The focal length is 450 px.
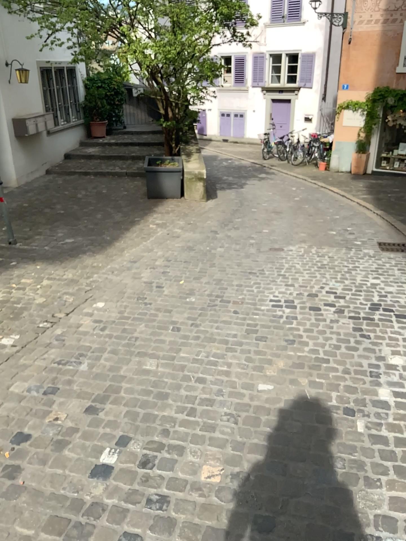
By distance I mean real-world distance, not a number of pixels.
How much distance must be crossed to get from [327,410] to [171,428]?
2.76 feet

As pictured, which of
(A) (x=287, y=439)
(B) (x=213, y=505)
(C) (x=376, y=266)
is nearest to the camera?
(B) (x=213, y=505)

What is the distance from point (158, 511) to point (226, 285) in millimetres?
2564

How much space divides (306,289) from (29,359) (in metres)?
2.41

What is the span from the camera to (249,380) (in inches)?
106

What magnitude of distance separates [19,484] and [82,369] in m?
0.93

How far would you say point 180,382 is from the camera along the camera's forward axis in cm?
268

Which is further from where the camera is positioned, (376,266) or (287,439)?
(376,266)

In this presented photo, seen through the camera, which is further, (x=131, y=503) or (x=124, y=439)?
(x=124, y=439)

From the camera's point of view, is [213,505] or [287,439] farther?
[287,439]

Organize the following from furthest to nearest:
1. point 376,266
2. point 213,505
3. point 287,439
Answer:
1. point 376,266
2. point 287,439
3. point 213,505

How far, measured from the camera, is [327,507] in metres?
1.82

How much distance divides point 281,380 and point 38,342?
5.57 ft

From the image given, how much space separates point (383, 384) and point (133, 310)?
1940 millimetres

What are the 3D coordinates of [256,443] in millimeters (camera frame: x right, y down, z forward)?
(258, 861, 2170)

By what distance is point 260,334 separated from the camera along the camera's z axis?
3.28 metres

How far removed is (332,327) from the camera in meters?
3.37

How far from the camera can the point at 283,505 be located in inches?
72.0

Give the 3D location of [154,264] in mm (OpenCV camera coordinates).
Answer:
(-504, -4, 4770)

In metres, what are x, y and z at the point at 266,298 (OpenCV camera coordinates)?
(0.56, 0.29, 3.92)

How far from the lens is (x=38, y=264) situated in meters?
4.66

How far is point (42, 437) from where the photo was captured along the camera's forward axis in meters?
2.23

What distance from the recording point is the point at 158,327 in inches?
133
